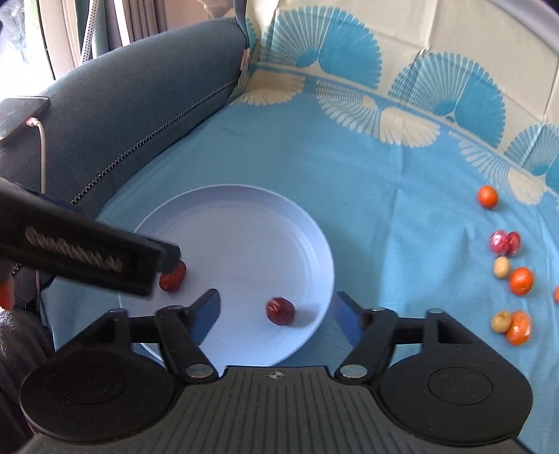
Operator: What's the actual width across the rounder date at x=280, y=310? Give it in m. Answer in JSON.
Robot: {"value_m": 0.024}
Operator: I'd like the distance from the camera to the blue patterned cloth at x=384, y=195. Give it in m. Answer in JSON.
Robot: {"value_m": 0.324}
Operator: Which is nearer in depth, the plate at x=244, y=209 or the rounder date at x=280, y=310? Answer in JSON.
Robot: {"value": "rounder date"}
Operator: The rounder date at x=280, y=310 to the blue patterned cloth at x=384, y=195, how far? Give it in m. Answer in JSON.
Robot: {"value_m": 0.219}
